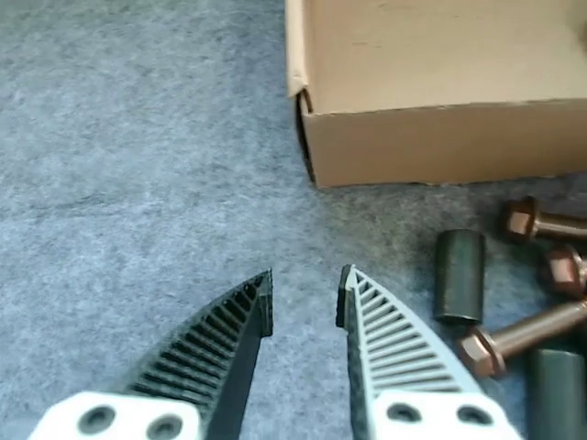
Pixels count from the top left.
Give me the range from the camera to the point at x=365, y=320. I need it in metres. 0.101 metres
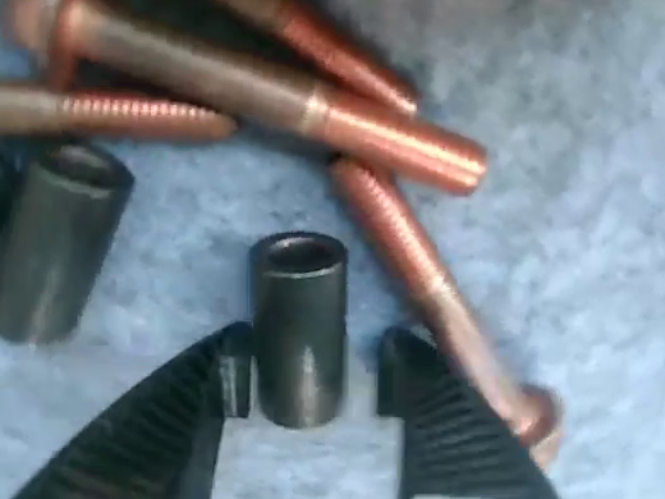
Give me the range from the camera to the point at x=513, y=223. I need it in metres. 0.108 metres
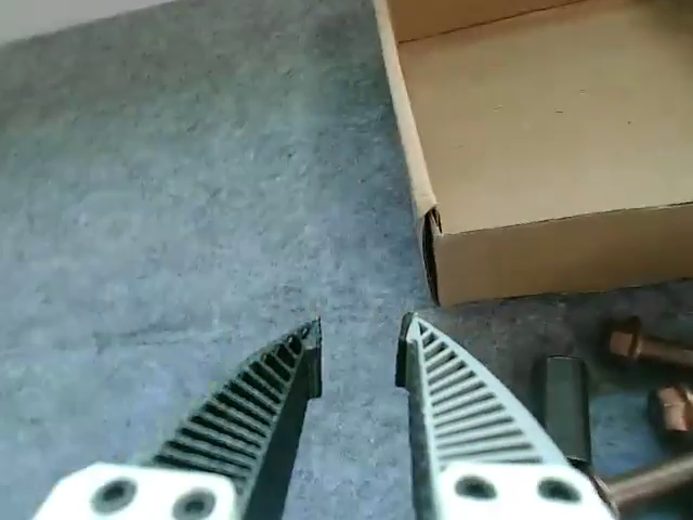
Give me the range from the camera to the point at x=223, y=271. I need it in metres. 0.216 metres
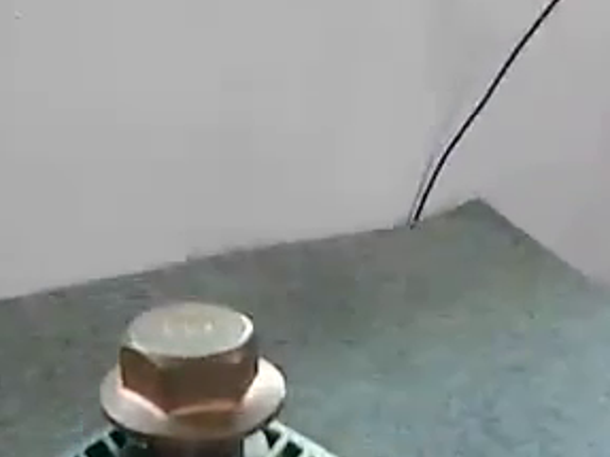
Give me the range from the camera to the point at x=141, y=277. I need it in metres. 0.531 metres
